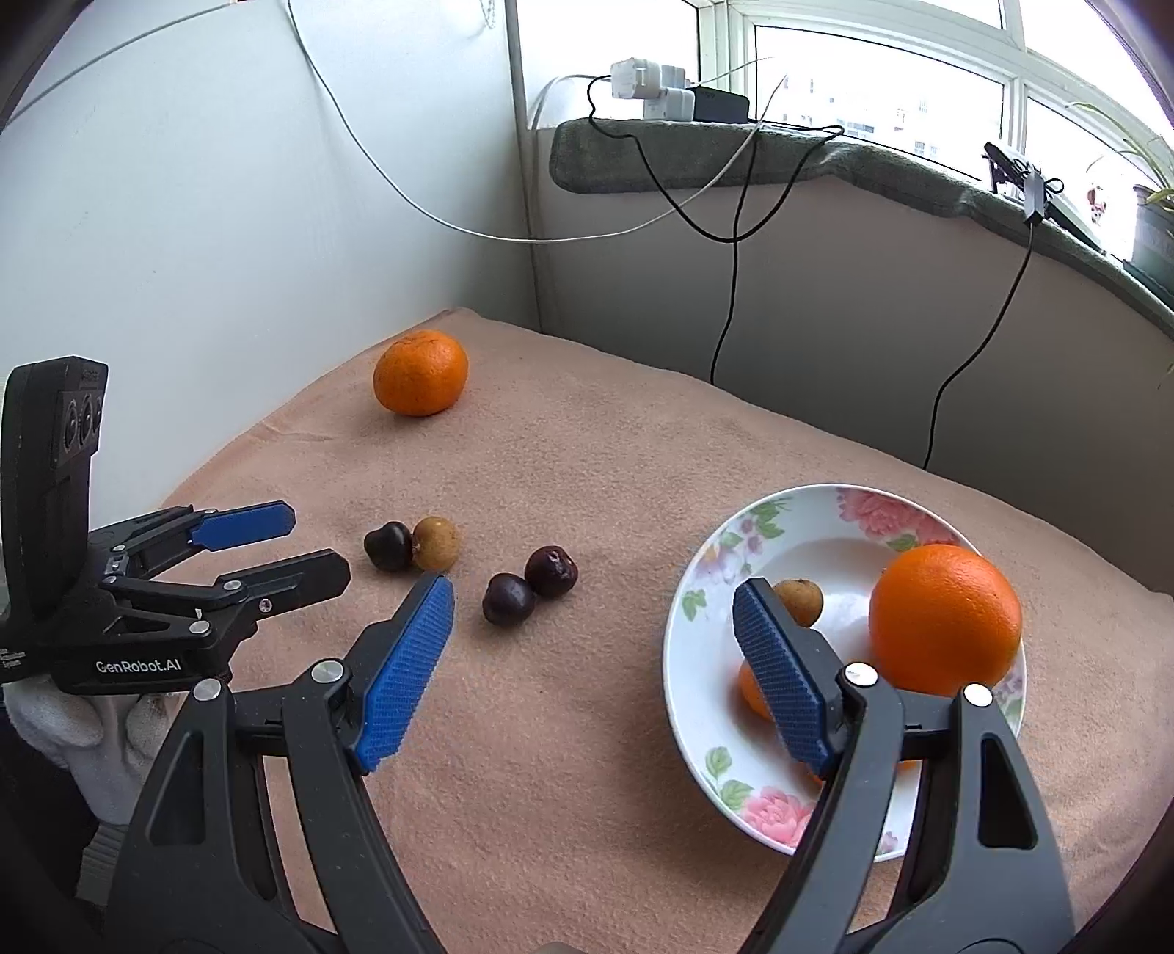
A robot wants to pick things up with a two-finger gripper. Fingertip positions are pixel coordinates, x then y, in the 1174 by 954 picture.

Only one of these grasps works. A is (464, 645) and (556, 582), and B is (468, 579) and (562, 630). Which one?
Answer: B

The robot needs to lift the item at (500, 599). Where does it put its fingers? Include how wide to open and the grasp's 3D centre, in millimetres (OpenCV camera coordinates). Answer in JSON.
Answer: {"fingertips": [[489, 574], [538, 637]], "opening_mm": 43, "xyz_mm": [-36, 66, 203]}

